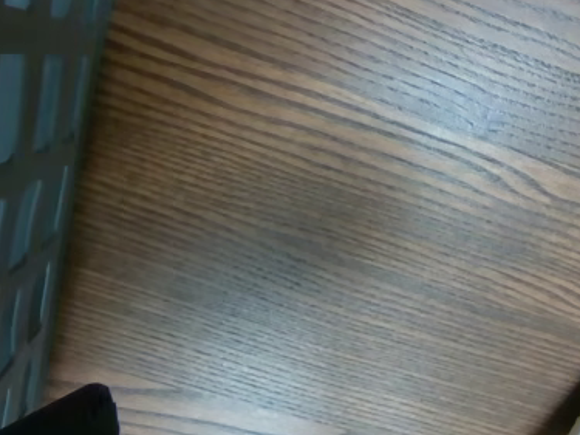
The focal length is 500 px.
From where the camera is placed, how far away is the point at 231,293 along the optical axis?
24.2 centimetres

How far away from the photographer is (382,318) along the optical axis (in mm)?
240

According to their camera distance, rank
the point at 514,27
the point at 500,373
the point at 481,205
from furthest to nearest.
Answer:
the point at 500,373
the point at 481,205
the point at 514,27

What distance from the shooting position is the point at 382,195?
225mm

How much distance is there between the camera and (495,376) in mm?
244

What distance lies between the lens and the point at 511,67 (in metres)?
0.206

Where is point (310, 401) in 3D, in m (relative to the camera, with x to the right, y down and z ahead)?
(0.011, 0.094, 0.255)

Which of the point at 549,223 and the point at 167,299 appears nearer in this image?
the point at 549,223

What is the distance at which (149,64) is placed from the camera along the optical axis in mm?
219

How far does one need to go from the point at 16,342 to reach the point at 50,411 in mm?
129

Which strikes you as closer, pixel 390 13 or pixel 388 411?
pixel 390 13

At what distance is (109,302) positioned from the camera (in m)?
0.248

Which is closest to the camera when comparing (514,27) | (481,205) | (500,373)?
(514,27)

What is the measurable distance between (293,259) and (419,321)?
0.228ft

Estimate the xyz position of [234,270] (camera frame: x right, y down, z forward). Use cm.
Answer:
(-2.5, 2.4, 23.9)

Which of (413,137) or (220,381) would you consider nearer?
(413,137)

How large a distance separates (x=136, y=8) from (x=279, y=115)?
0.224 ft

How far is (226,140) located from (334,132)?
46 mm

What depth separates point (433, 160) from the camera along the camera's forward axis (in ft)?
0.718

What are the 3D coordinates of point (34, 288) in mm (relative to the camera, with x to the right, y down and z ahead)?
(-95, 27, 206)

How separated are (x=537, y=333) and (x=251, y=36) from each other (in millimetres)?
194

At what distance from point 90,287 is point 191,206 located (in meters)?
0.061

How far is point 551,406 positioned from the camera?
24.7 cm
